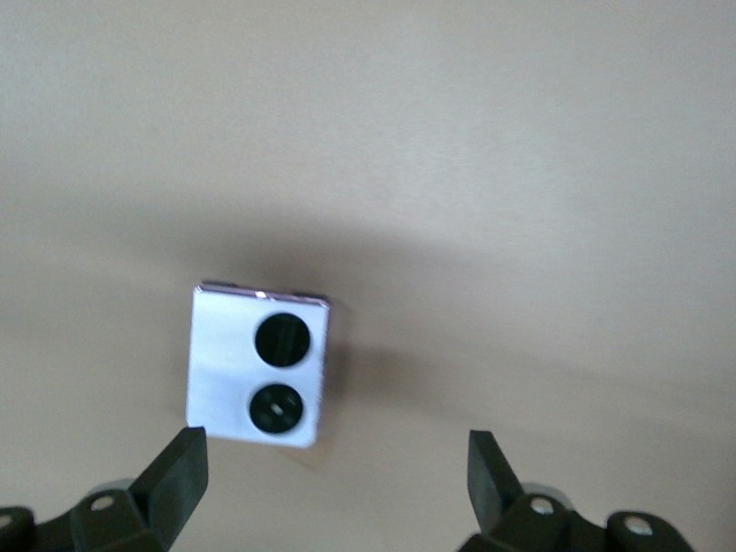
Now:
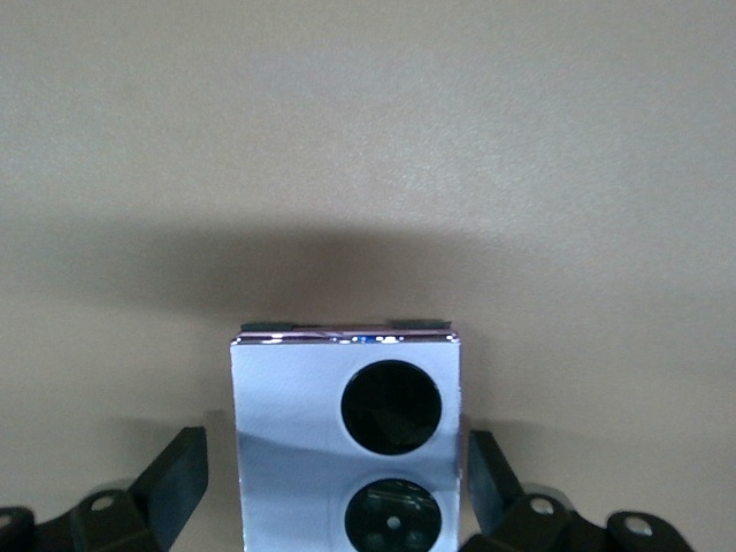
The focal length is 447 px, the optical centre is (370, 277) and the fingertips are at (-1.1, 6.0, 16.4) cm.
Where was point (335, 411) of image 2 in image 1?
[250, 337]
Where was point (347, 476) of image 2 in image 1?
[254, 379]
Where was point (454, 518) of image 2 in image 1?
[313, 412]
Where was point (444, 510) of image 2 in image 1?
[308, 406]
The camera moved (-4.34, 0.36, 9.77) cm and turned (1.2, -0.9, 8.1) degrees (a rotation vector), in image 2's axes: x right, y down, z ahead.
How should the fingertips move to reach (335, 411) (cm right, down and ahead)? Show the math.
Same point in image 1: (250, 337)
Lens distortion: small
With the camera's turn undone = (250, 337) rotated by (-1.2, 0.9, -8.1) degrees = (267, 362)
Shift in x = 267 - 335 = -68 px
Pixels from centre = 267 - 370 = -103 px
Depth = (focal length × move right - pixels from centre × move ahead) / shift = (447 × (-4.34) - (-103) × 9.77) / (-68) = (-1939.98 - (-1006.31)) / (-68) = -933.67 / (-68) = 13.7 cm
Right of the camera = (x - centre x) × depth / focal length = (335 - 370) × 13.7 / 447 = -1.1 cm
Down from the camera = (y - centre y) × depth / focal length = (411 - 277) × 13.7 / 447 = 4.1 cm
Offset = (right, down, depth) - fingertips = (-1.1, 4.1, 13.7) - (-1.1, 6.0, 16.4) = (0.0, -1.9, -2.7) cm
Between the fingers? no
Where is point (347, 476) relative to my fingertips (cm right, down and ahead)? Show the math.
Same point in image 1: (254, 379)
Lens distortion: small
With the camera's turn undone = (254, 379) rotated by (-1.2, 0.9, -8.1) degrees = (277, 403)
Shift in y = 403 - 476 = -73 px
Pixels from centre = 403 - 277 = 126 px
Depth = (focal length × move down - pixels from centre × move ahead) / shift = (447 × 0.36 - 126 × 9.77) / (-73) = (160.92 - 1231.02) / (-73) = -1070.1 / (-73) = 14.7 cm
Right of the camera = (x - centre x) × depth / focal length = (347 - 370) × 14.7 / 447 = -0.8 cm
Down from the camera = (y - centre y) × depth / focal length = (476 - 277) × 14.7 / 447 = 6.5 cm
Offset = (right, down, depth) - fingertips = (-0.8, 6.5, 14.7) - (-1.1, 6.0, 16.4) = (0.3, 0.5, -1.7) cm
Between the fingers? yes
